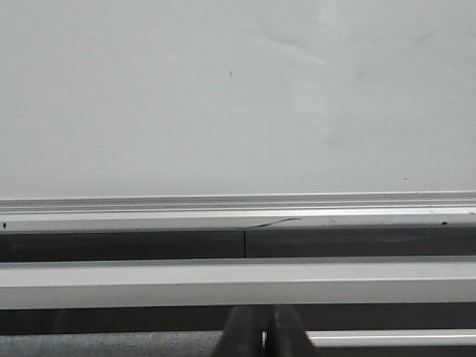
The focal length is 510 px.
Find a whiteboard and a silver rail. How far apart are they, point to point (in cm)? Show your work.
Whiteboard: at (242, 73), depth ≈ 22.1 cm
Silver rail: at (262, 211), depth ≈ 26.0 cm
Difference in the image plane ≈ 6.1 cm
Depth difference = 26.0 − 22.1 = 3.9 cm
Total distance = √(difference in the image plane² + depth difference²) = √(6.1² + 3.9²) = 7.2 cm
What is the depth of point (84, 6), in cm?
20.5
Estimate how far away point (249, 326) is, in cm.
9.9
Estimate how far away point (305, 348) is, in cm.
9.1
